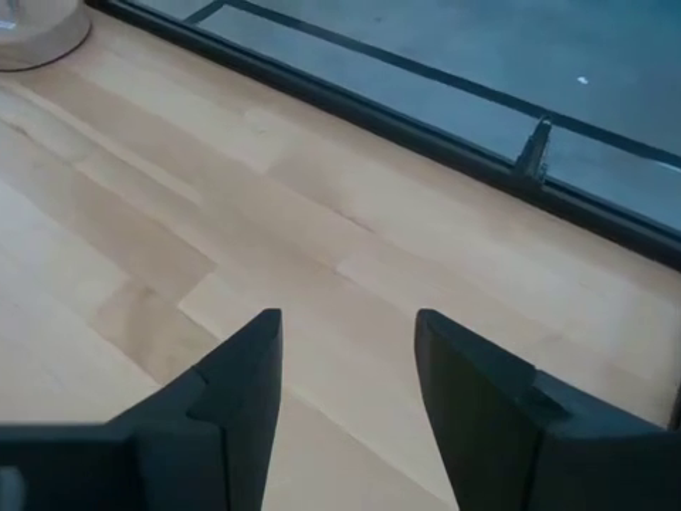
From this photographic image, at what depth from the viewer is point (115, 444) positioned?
0.108ft

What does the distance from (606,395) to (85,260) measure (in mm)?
390

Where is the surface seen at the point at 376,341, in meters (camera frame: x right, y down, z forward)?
(0.025, 0.060, 0.327)

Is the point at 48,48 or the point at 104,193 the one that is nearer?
the point at 104,193

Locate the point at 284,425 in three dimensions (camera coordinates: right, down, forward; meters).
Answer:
(-0.036, 0.109, 0.293)

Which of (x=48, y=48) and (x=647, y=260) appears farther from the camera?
(x=48, y=48)

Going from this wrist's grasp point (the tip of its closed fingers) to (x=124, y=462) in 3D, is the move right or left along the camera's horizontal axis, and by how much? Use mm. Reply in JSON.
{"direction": "left", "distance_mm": 19}

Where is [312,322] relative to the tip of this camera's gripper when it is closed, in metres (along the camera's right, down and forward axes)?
(-0.024, 0.030, 0.223)

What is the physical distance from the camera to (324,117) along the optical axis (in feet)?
1.484

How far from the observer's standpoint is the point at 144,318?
33.0 cm

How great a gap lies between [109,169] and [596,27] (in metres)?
2.397

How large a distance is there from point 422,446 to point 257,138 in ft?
0.987

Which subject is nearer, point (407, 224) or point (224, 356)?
point (224, 356)

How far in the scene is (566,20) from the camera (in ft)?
7.109

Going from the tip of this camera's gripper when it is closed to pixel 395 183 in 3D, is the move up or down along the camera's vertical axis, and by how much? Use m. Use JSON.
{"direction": "up", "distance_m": 0.081}

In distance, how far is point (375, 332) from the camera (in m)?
0.330

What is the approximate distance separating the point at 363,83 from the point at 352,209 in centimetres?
154.2

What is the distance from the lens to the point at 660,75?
1960 millimetres

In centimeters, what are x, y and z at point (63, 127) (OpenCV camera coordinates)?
(-27.5, -12.8, 43.9)

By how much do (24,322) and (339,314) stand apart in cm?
23.2

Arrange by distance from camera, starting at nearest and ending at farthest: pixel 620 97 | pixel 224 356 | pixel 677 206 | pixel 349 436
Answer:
pixel 224 356, pixel 349 436, pixel 677 206, pixel 620 97

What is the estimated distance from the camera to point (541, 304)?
1.140 feet

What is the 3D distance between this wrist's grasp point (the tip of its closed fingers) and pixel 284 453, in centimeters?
20.6

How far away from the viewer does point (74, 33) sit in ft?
1.646

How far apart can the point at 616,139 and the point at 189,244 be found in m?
1.780

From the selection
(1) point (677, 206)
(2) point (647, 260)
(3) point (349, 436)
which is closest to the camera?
(3) point (349, 436)

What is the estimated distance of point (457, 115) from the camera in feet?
5.646
